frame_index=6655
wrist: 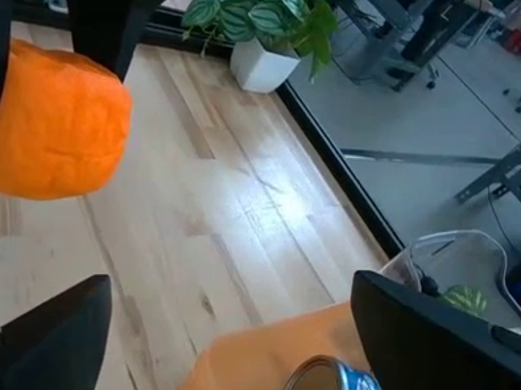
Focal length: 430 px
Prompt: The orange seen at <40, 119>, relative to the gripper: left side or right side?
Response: Left

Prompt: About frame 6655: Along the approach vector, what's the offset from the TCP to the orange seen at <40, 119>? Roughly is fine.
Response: 58 millimetres

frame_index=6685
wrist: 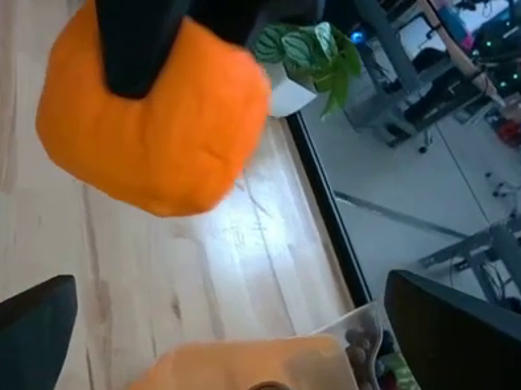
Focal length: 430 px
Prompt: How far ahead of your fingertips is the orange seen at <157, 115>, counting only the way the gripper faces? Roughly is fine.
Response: 25 millimetres

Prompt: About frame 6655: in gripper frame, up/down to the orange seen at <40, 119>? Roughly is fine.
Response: 37 millimetres up

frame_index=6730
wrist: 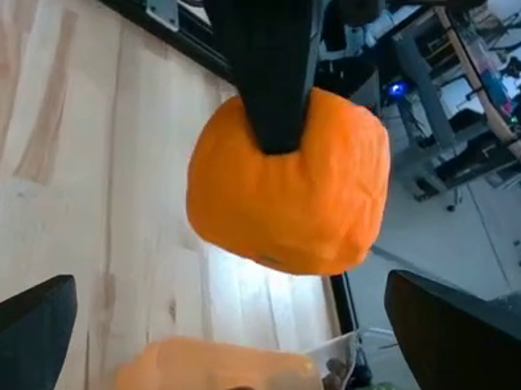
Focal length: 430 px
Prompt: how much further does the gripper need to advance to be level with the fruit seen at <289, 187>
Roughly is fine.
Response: 29 millimetres

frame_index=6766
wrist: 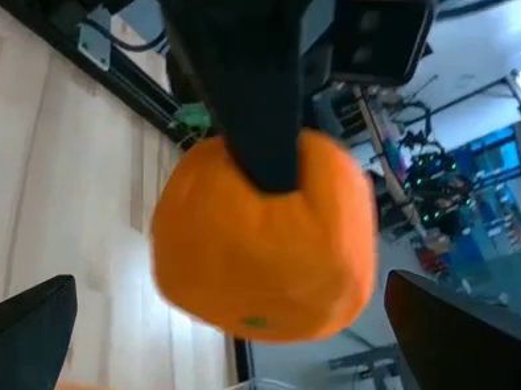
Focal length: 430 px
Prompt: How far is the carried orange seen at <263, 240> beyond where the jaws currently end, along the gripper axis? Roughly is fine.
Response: 6 millimetres

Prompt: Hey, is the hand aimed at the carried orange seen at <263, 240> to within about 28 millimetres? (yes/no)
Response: Yes

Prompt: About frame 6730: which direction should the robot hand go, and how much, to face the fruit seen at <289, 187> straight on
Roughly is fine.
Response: 16 millimetres to the right, 20 millimetres up

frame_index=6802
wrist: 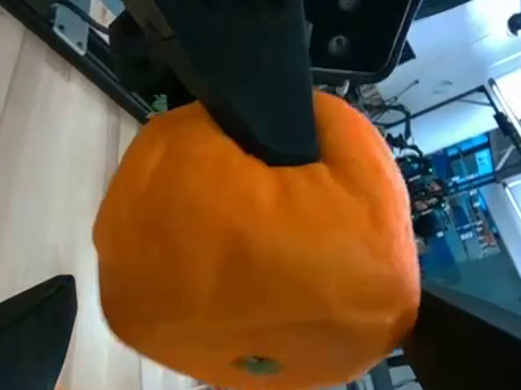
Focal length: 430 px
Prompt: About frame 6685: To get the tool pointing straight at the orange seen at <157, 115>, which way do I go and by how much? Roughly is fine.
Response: 22 millimetres to the left, 42 millimetres up

